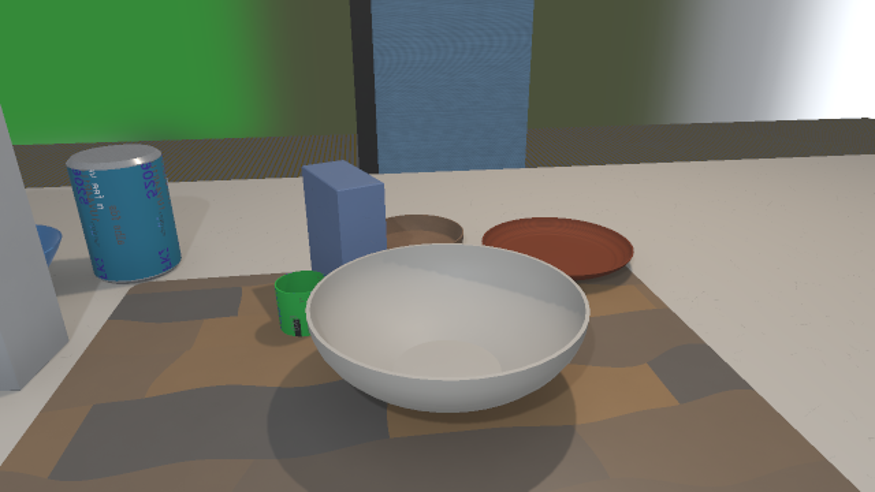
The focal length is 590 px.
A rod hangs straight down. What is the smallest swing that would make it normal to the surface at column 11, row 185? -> Around 90°
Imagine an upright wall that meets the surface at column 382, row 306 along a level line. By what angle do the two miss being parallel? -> Around 48°
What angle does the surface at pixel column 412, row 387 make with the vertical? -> Around 10°
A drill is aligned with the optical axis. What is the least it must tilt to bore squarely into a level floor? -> Around 67°
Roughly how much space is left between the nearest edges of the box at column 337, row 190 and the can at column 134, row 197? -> Around 13.0 cm
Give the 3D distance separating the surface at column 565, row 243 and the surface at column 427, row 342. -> Around 22.5 cm
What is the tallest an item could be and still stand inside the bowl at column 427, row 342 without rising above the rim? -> Around 5.4 cm
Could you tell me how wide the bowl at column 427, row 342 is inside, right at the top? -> Around 17.0 cm
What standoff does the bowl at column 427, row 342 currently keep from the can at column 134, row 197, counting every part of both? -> Around 20.8 cm
